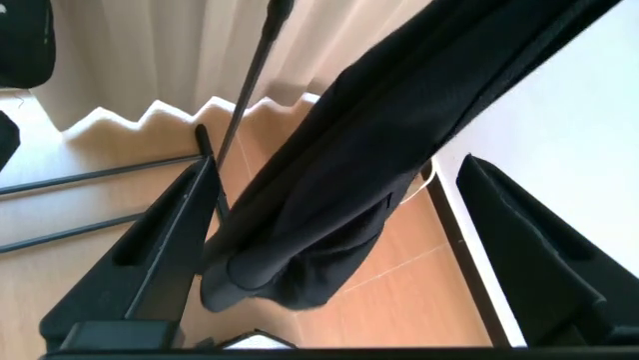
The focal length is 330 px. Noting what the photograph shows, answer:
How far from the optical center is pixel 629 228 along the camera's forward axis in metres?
0.970

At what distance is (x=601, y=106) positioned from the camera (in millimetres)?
972

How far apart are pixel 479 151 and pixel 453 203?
0.277 m

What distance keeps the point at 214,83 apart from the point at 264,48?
0.621m

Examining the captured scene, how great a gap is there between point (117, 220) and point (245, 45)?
67.0cm

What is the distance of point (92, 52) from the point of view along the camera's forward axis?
2.540ft

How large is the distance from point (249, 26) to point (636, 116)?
1.120 m

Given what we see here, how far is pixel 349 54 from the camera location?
3.883 ft

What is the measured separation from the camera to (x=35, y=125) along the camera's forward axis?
0.999 metres

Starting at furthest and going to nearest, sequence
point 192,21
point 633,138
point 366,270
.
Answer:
point 366,270, point 633,138, point 192,21

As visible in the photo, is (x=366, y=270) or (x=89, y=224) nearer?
(x=89, y=224)

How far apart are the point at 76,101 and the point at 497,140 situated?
1.436m

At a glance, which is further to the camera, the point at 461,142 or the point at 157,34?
the point at 461,142

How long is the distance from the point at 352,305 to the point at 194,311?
1.891ft

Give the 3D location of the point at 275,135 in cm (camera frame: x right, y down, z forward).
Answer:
(-17.4, -19.4, 136.5)

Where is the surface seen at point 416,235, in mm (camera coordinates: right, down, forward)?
(462, 247, 1498)

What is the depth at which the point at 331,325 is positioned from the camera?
1.187 m

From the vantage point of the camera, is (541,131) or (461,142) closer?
(541,131)

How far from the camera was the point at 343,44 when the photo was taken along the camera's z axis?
1099 mm

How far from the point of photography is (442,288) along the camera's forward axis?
145.4cm

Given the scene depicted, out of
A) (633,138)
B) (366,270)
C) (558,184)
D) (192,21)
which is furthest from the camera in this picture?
(366,270)

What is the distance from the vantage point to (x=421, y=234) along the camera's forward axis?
151.2cm

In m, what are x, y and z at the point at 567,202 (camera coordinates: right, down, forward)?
(0.855, 0.070, 1.098)
